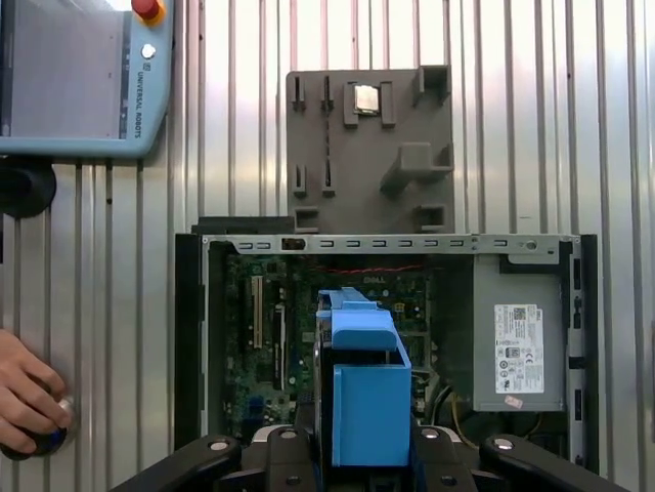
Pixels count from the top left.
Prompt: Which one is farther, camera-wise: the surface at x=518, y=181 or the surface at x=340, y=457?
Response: the surface at x=518, y=181

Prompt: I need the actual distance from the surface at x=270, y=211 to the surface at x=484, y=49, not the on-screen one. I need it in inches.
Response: 13.8 in

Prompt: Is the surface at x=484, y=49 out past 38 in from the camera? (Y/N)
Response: N

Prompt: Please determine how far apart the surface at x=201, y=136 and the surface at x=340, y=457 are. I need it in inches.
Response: 19.4 in

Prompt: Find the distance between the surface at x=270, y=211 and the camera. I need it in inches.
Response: 20.5 in

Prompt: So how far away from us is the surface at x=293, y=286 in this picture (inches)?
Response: 19.5 in

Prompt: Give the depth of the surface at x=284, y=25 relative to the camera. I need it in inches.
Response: 20.8 in

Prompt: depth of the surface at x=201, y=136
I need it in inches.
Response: 20.7 in

